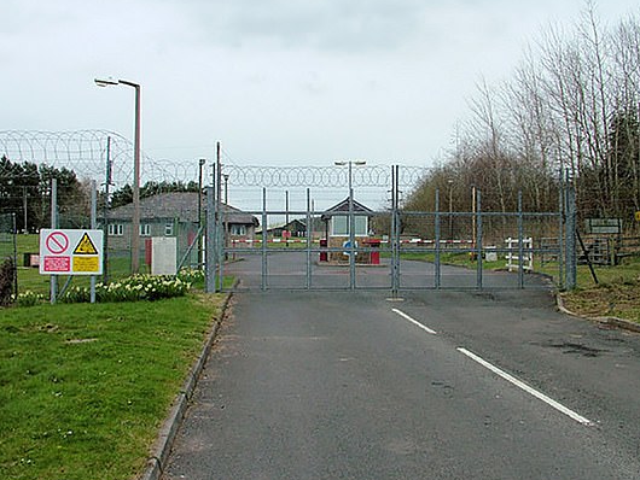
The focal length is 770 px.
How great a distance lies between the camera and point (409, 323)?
1576 centimetres

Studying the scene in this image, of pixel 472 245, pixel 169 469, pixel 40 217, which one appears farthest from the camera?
pixel 40 217

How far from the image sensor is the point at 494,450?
6.66 m

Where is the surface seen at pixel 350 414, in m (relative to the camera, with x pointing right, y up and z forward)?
(0.32, -1.82, 8.01)

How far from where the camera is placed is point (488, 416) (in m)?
7.88

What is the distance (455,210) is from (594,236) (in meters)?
9.69

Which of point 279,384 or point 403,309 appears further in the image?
point 403,309

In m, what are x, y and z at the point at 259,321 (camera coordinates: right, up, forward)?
(-1.27, -1.70, 16.07)

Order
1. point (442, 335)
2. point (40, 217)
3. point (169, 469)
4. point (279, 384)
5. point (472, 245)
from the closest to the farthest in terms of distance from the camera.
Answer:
point (169, 469), point (279, 384), point (442, 335), point (472, 245), point (40, 217)

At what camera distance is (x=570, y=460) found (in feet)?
20.9

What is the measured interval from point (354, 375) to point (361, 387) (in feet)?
2.52

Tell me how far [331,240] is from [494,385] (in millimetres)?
27518

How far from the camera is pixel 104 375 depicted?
28.5 ft

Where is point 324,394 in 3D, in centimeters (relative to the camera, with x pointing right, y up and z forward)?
(5, -180, 895)

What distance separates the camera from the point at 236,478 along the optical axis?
594cm

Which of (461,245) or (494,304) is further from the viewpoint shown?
(461,245)

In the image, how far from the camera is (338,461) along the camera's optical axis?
20.9 ft

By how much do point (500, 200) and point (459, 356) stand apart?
31.2 meters

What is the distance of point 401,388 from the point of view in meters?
9.29

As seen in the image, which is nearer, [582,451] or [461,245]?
[582,451]

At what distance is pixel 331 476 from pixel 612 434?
2932 millimetres

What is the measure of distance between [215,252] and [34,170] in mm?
17915

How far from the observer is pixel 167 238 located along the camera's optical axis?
98.1 ft
